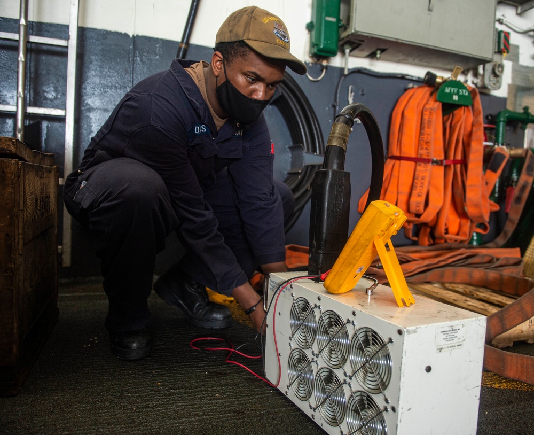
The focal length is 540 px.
The estimated depth of the coverall sleeve seen at [188, 202] from the camera is 141cm.
Given the tan ball cap and the coiled black cable, the farther one from the lens is the coiled black cable.
The longest side of the tan ball cap is approximately 23cm.
